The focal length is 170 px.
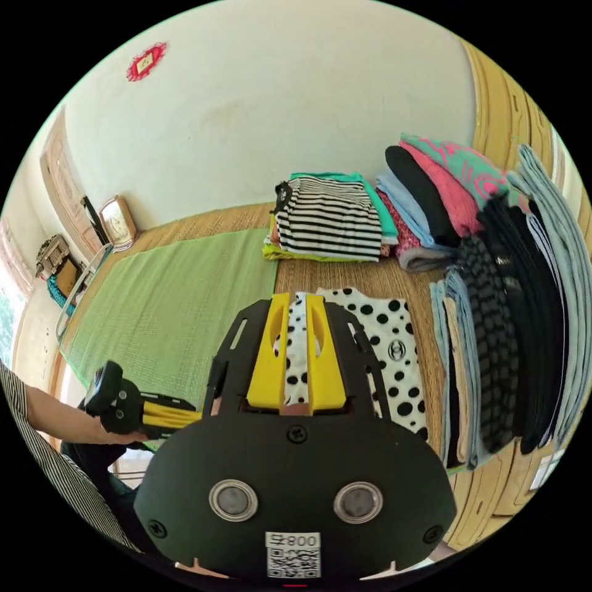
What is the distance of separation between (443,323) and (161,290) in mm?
803

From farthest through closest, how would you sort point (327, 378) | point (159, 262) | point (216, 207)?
point (216, 207) → point (159, 262) → point (327, 378)

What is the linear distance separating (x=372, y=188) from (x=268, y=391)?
0.605 m

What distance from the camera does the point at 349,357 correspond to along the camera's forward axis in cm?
7.6

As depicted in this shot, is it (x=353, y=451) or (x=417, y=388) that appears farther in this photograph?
(x=417, y=388)

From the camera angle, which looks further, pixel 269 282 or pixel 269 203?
pixel 269 203

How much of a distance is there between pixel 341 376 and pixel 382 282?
39.1 cm

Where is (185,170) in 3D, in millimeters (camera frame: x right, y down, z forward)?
(-495, -593, 558)

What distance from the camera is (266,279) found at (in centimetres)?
46.5

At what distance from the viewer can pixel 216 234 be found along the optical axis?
2.063 feet

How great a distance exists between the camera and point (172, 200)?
2.218 feet

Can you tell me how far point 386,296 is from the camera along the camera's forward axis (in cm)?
37.4

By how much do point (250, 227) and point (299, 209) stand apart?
13.00 inches

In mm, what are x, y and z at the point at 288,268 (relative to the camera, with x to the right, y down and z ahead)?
(-16, -90, 470)

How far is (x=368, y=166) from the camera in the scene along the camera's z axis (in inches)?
20.72

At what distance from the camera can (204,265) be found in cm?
53.2

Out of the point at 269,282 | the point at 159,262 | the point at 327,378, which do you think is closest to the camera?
the point at 327,378

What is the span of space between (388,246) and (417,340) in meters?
0.233

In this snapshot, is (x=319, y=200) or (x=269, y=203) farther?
(x=269, y=203)

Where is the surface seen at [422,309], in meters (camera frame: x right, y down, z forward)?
(0.295, 0.018, 0.339)

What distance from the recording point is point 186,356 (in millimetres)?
357

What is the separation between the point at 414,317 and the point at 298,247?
301mm

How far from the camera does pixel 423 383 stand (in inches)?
10.03
